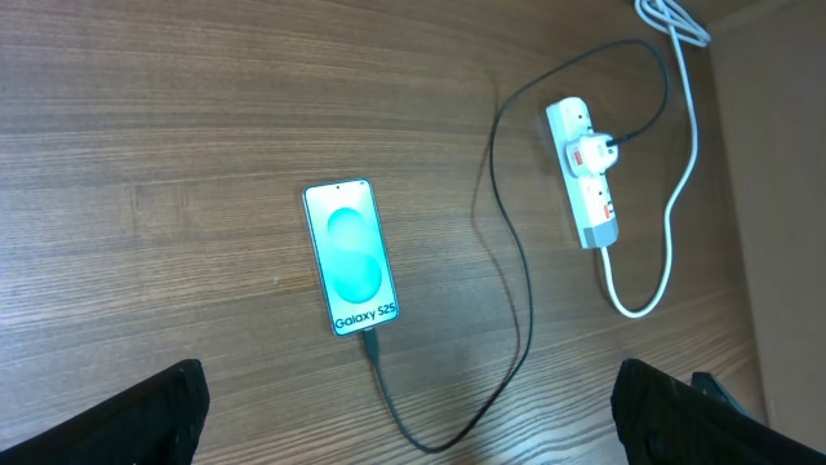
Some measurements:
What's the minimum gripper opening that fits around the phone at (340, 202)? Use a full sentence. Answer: Width-wise, the phone at (340, 202) comes in at 70 millimeters.
